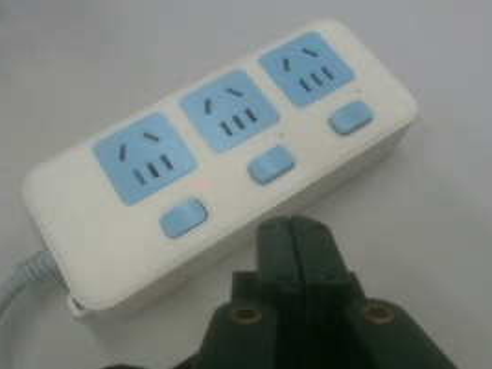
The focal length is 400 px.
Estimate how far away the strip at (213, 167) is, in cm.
17.1
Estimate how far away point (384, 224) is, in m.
0.19
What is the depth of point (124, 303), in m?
0.15
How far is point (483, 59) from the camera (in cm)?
22.3
